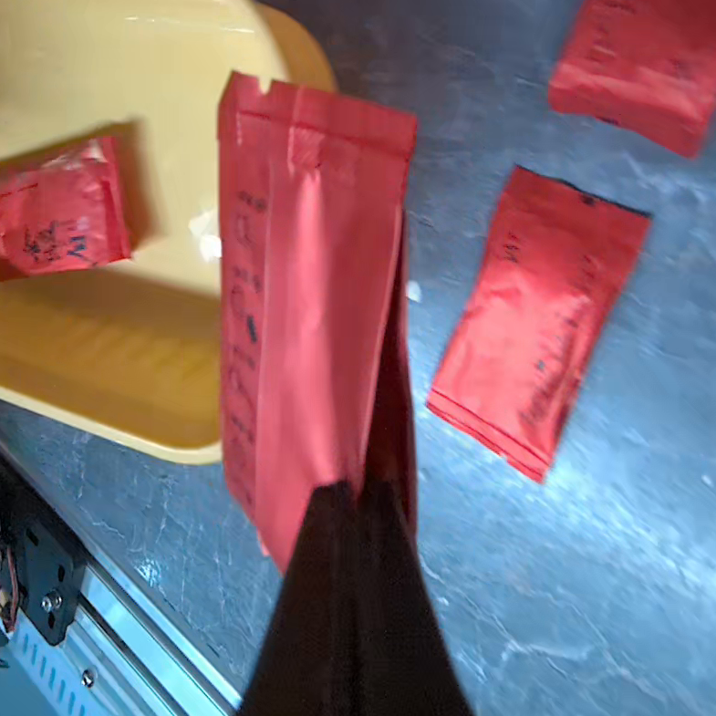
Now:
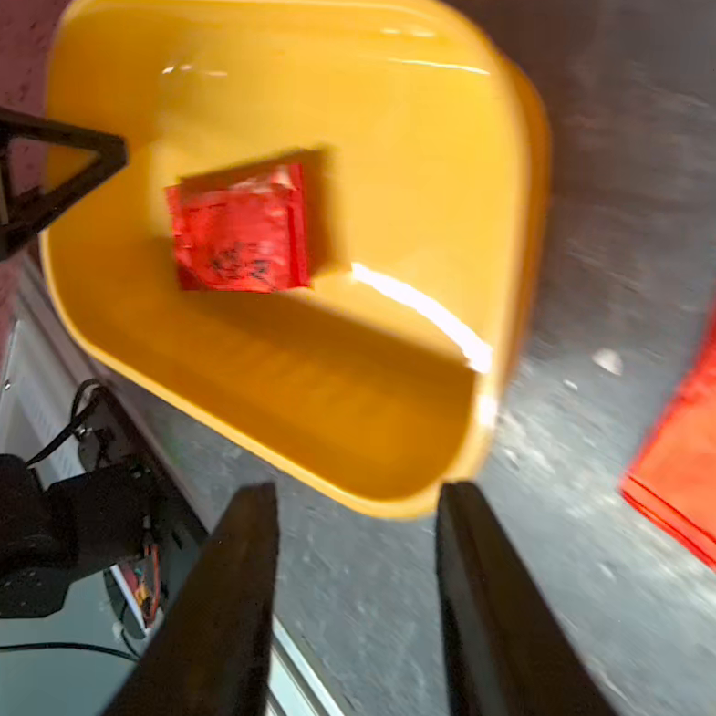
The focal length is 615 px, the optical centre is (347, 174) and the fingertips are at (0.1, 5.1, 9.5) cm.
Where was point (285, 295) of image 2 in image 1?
[107, 269]
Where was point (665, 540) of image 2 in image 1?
[464, 439]
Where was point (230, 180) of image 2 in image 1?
[41, 159]
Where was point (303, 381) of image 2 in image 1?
[132, 353]
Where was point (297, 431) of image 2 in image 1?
[134, 403]
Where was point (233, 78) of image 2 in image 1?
[36, 55]
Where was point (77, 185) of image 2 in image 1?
out of view
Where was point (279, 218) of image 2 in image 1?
[95, 192]
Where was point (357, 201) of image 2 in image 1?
[169, 169]
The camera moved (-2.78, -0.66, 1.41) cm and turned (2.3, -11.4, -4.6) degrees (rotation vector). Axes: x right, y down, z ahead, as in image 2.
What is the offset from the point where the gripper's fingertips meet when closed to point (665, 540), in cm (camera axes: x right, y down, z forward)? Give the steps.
In image 1: (464, 439)
Lens distortion: small
With the camera's turn undone = (464, 439) rotated by (-2.3, 11.4, 4.6) degrees = (576, 500)
Disparity in x = 576 − 665 = -89 px
Pixels from centre = 576 − 347 = 229 px
Depth = (focal length × move right − pixels from centre × move ahead) / disparity = (615 × (-2.78) − 229 × 1.41) / (-89) = (-1709.7 − 322.89) / (-89) = -2032.59 / (-89) = 22.8 cm
Right of the camera ≈ 11.8 cm
Down from the camera ≈ 12.7 cm
Offset = (right, down, depth) − fingertips = (11.8, 12.7, 22.8) − (0.1, 5.1, 9.5) = (11.7, 7.6, 13.3) cm
Between the fingers? no
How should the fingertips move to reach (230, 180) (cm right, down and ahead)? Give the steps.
In image 1: (41, 159)
Lens distortion: small
With the camera's turn undone = (41, 159) rotated by (-2.3, 11.4, 4.6) degrees = (183, 166)
Disparity in x = 183 − 230 = -47 px
Pixels from centre = 183 − 347 = -164 px
Depth = (focal length × move right − pixels from centre × move ahead) / disparity = (615 × (-2.78) − (-164) × 1.41) / (-47) = (-1709.7 − (-231.24)) / (-47) = -1478.46 / (-47) = 31.5 cm
Right of the camera = (x − centre x) × depth / focal length = (230 − 347) × 31.5 / 615 = -6.0 cm
Down from the camera = (y − centre y) × depth / focal length = (180 − 174) × 31.5 / 615 = 0.3 cm
Offset = (right, down, depth) − fingertips = (-6.0, 0.3, 31.5) − (0.1, 5.1, 9.5) = (-6.1, -4.8, 22.0) cm
Between the fingers? no
